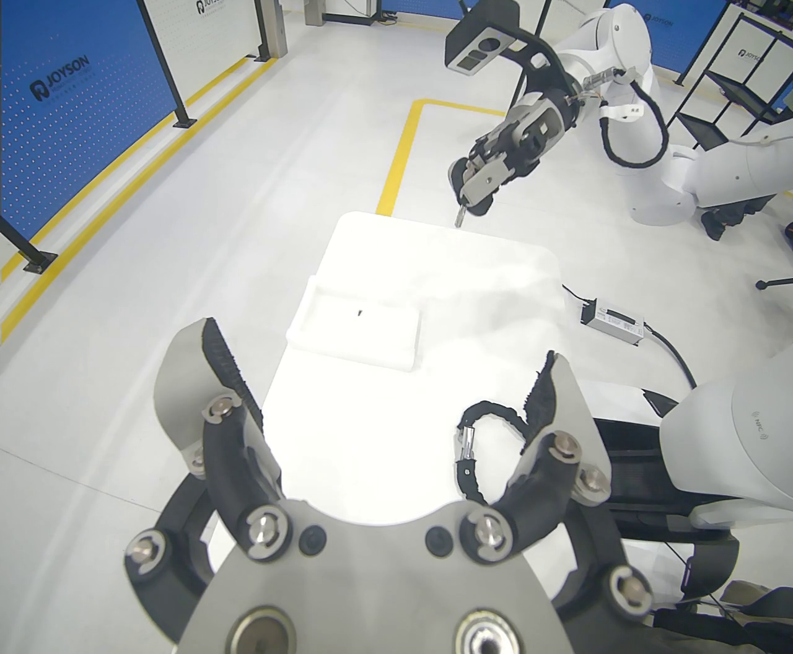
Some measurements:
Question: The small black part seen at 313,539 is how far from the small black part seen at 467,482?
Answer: about 49.5 cm

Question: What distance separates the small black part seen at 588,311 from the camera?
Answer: about 144.0 cm

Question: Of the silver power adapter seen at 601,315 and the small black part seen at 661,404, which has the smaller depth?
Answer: the small black part

